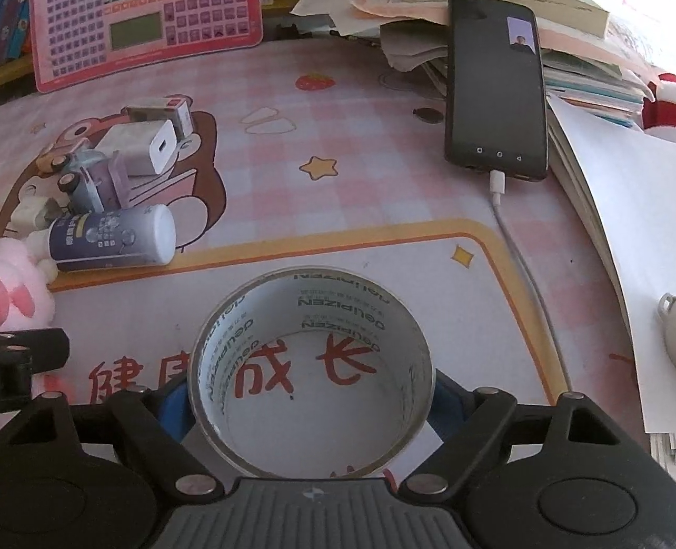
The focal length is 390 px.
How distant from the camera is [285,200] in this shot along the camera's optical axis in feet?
0.78

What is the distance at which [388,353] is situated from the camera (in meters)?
0.15

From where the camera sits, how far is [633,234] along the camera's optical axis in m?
0.20

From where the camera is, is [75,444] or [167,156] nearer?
[75,444]

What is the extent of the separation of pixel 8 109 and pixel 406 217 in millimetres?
541

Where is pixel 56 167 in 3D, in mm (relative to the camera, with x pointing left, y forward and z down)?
(179, 199, -70)

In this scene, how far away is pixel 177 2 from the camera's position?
1.183 feet

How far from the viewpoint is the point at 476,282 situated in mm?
204

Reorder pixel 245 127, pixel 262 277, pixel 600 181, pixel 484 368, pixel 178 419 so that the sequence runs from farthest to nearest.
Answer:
1. pixel 245 127
2. pixel 600 181
3. pixel 484 368
4. pixel 262 277
5. pixel 178 419

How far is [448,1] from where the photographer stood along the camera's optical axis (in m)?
0.26

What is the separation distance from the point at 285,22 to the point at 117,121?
25.6cm

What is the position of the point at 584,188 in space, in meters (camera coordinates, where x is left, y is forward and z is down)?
(-0.171, 0.229, -0.059)

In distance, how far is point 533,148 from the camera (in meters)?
0.24

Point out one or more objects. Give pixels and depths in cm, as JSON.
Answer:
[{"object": "black phone", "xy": [495, 84], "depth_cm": 24.4}]

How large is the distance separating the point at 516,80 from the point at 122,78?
16.29 inches

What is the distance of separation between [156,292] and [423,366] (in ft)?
0.48

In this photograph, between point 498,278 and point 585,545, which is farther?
point 498,278

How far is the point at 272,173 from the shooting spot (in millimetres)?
253
